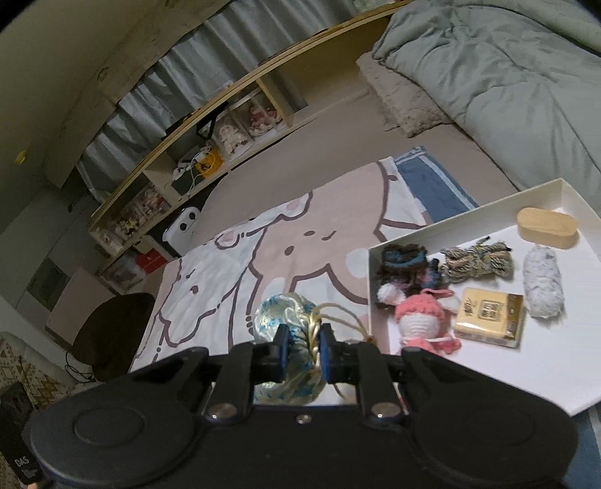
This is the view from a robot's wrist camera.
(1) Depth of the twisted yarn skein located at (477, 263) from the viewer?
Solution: 28.0 centimetres.
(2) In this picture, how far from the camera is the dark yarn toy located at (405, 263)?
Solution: 31.4 centimetres.
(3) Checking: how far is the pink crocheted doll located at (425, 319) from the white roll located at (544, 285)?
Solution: 13.9 centimetres.
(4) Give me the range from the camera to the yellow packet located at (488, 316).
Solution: 24.4 centimetres.
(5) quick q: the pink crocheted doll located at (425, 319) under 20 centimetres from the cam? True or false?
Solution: False.
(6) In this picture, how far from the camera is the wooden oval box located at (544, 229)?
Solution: 25.8 centimetres.
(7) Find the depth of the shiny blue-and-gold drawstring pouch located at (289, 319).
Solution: 12.8 centimetres.
